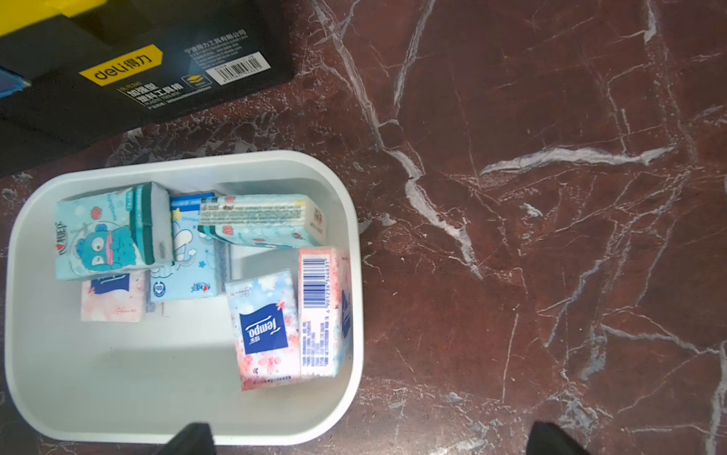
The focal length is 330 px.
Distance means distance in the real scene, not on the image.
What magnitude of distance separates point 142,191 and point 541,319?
293 millimetres

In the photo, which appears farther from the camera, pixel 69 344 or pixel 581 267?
pixel 69 344

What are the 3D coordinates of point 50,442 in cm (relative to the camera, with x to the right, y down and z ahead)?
(-27.3, 17.6, 28.4)

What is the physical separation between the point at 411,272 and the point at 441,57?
0.159 meters

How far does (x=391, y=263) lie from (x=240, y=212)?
114 mm

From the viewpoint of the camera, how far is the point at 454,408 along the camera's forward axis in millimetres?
237

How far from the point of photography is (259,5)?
209 mm

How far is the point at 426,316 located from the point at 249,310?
130mm

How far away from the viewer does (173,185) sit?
9.71 inches

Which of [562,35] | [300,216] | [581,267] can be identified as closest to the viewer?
[300,216]

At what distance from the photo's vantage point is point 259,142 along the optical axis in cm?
28.6

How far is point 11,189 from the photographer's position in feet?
1.053

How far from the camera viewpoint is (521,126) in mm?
255

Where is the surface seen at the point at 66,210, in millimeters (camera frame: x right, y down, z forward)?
(-207, -10, 237)

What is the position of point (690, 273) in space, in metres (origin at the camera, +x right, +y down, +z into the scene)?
(0.225, 0.030, 0.225)

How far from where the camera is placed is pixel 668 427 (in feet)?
0.705

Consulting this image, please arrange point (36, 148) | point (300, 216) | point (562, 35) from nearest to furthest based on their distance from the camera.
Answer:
point (300, 216) < point (562, 35) < point (36, 148)

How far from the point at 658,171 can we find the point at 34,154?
495 millimetres

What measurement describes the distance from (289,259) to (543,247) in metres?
0.192

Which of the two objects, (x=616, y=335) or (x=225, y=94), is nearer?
(x=616, y=335)

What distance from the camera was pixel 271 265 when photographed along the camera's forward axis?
0.267m

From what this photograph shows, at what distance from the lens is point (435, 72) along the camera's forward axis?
27.0cm

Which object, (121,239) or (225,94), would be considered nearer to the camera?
(121,239)
